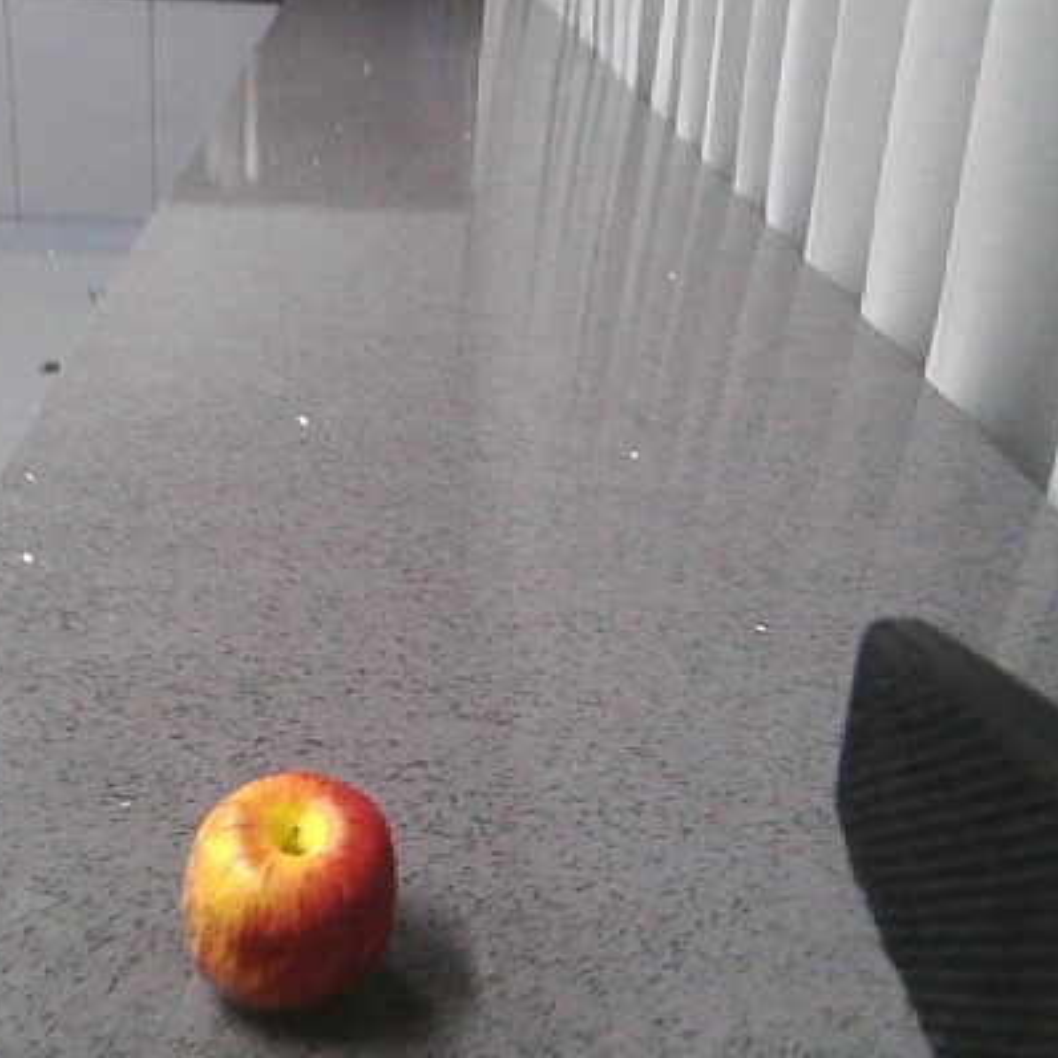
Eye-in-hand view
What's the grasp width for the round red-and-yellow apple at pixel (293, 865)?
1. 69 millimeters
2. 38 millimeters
1. 69 millimeters
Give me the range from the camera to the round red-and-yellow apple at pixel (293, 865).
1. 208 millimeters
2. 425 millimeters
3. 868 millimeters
2. 425 millimeters
